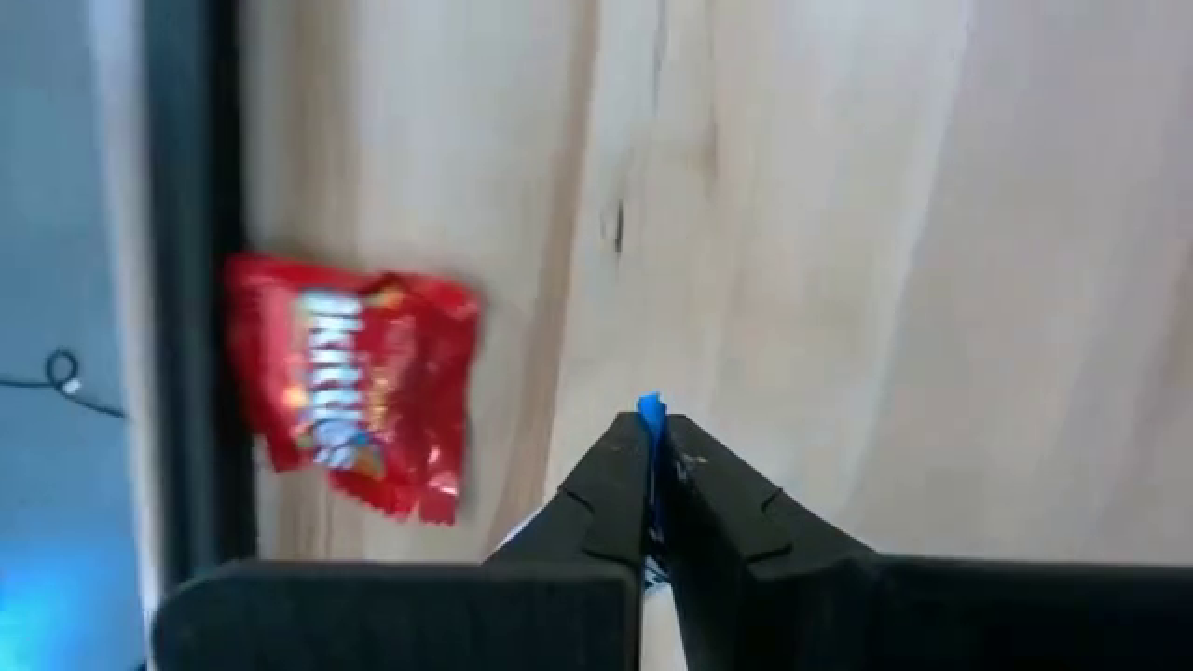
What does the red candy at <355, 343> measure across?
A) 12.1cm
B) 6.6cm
B
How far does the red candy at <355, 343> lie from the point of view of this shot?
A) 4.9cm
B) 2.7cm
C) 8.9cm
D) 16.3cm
D
